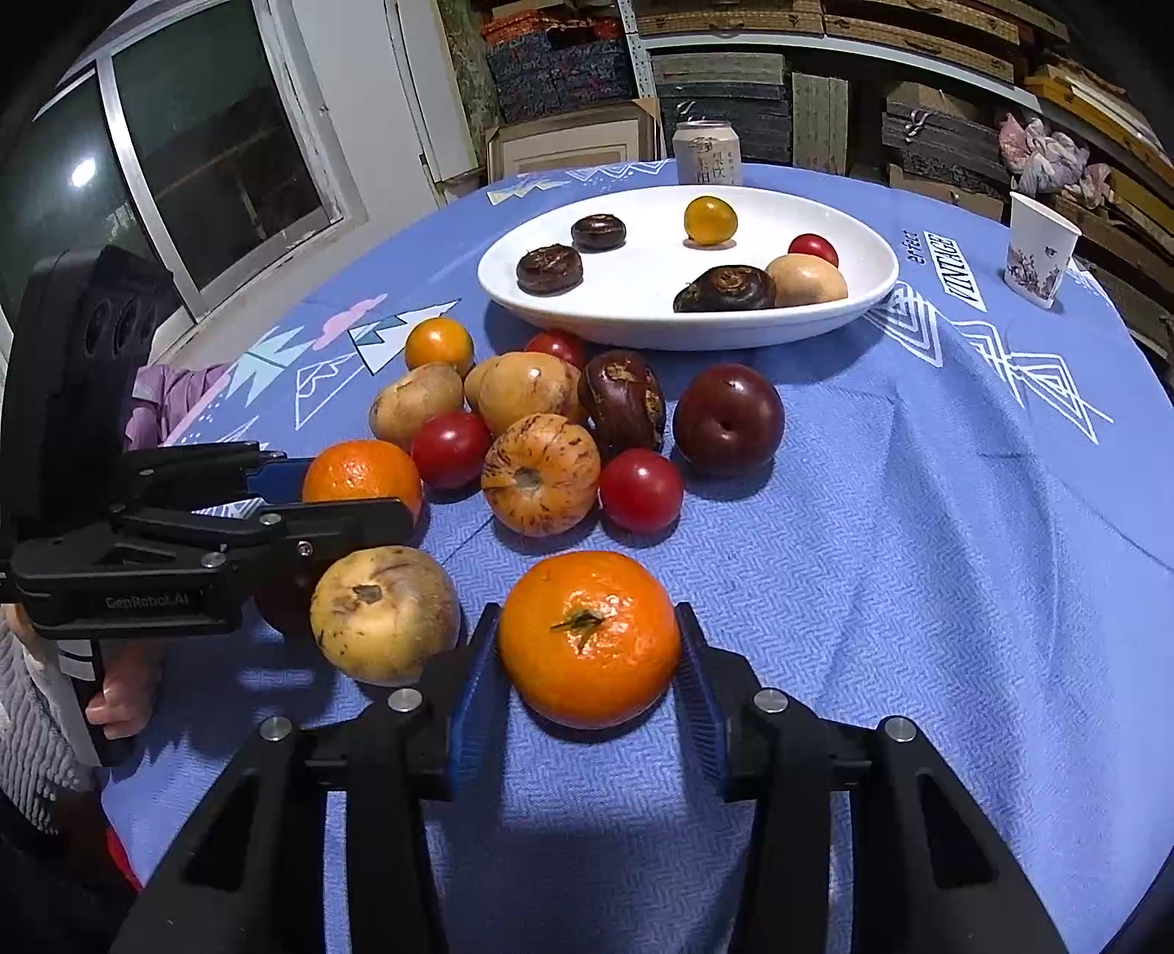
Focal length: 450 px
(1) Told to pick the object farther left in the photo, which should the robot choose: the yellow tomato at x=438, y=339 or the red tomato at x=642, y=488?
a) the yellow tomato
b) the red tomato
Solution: a
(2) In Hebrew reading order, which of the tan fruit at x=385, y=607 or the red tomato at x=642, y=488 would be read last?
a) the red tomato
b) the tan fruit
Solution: b
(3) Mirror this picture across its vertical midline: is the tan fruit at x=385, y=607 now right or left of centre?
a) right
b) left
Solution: a
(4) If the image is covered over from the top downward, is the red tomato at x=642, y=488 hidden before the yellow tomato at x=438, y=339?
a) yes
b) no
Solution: b
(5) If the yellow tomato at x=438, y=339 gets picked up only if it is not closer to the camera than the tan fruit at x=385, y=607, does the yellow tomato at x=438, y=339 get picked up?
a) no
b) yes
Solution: b
